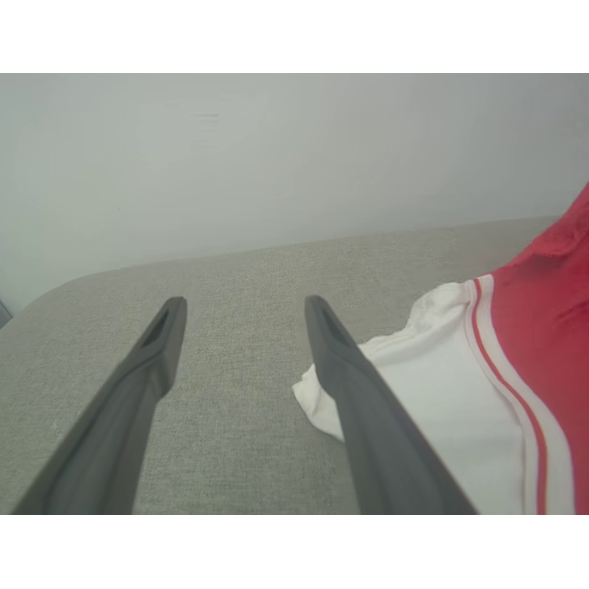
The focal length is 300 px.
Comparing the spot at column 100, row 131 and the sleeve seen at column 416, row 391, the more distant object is the spot at column 100, row 131.
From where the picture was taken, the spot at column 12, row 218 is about 20 inches away.
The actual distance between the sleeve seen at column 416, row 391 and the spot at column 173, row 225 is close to 20 inches.
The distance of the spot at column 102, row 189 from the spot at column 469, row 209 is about 26 inches.
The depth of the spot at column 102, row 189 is 20 inches.
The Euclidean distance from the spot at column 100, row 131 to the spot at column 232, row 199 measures 10 inches.
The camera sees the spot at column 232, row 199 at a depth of 21 inches.
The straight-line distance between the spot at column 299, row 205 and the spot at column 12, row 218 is 22 inches.
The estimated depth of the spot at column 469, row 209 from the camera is 22 inches.
